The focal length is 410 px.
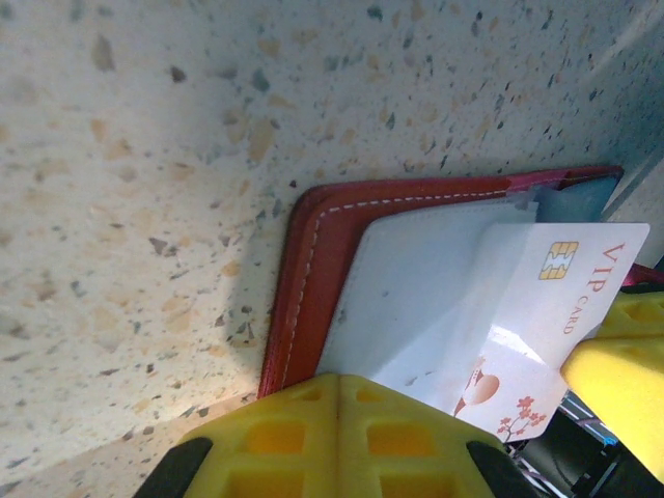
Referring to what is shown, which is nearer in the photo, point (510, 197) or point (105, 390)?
point (105, 390)

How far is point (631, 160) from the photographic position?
17.8 cm

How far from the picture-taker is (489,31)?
0.071 meters

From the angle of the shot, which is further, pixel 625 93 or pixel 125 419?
pixel 625 93

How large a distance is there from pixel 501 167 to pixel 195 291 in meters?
0.080

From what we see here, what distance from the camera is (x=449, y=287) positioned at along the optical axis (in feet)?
0.317

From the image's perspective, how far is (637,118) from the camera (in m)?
0.154

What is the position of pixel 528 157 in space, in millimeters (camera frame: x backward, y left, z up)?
(-108, -53, 25)

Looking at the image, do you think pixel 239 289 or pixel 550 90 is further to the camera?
pixel 550 90

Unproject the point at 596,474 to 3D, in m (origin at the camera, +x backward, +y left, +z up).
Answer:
(-0.365, -0.241, -0.207)

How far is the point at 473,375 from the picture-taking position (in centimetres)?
12.3

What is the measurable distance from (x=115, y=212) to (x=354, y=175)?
3.7 cm

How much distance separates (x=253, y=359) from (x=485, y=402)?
9.2 centimetres

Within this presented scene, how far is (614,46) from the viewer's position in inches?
4.22

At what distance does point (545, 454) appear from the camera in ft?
1.266

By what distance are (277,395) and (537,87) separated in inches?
3.49

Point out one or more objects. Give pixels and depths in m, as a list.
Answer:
- VIP card (560,291): 0.113 m

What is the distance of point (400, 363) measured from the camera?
0.100 meters
